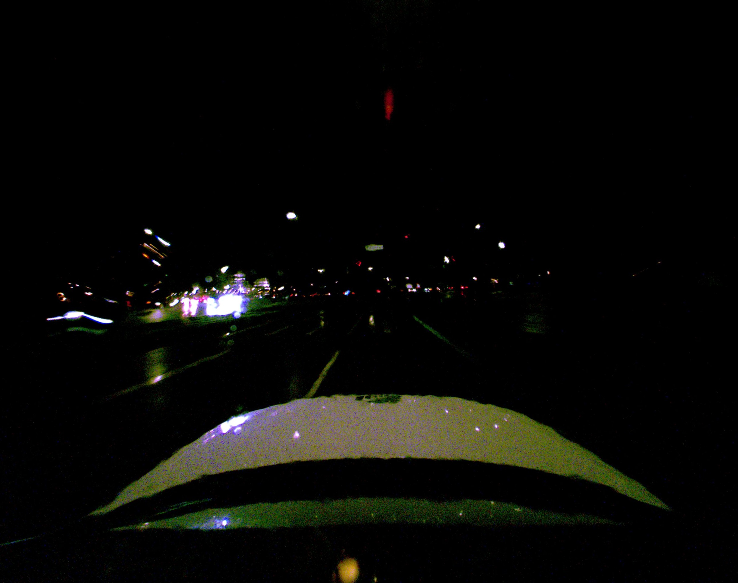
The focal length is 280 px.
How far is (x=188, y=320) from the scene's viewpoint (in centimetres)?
1529

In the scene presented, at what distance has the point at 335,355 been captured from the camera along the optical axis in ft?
22.1

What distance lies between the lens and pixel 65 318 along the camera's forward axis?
59.3 ft

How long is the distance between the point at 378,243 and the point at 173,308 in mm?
32702

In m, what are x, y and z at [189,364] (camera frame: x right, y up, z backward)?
(-4.03, -1.62, -6.03)

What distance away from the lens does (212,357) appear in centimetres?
674

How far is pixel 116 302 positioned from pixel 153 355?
1034 inches

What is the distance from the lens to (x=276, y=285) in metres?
23.3

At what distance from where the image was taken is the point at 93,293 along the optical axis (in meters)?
51.0

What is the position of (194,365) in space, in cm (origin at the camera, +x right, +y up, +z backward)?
(-392, -163, -603)

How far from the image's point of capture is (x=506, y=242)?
33.9 m

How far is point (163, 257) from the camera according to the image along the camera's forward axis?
85.8 feet

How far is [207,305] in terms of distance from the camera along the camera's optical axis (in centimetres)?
4391

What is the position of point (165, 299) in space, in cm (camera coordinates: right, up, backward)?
(-2943, -137, -3900)

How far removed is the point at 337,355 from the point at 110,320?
22.6m

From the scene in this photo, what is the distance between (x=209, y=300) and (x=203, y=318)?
103 feet
